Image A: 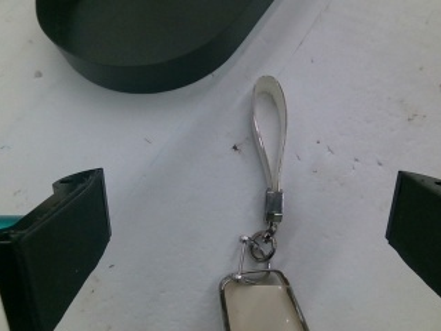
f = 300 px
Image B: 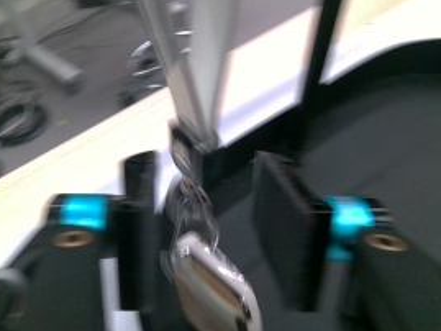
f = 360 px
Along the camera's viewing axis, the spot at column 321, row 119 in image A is 197 mm out.
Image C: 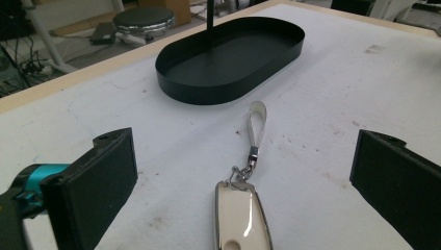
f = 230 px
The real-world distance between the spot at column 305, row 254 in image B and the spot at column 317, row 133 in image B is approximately 187 mm.
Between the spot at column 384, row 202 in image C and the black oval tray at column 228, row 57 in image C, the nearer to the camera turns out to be the spot at column 384, row 202 in image C.
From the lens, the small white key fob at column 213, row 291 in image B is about 102 mm away.
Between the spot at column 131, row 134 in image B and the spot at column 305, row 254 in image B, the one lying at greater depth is the spot at column 131, row 134 in image B.
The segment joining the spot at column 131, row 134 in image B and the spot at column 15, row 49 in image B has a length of 1675 mm.
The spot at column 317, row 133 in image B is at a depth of 259 mm.
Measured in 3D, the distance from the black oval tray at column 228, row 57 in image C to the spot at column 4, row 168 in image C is 334 mm.
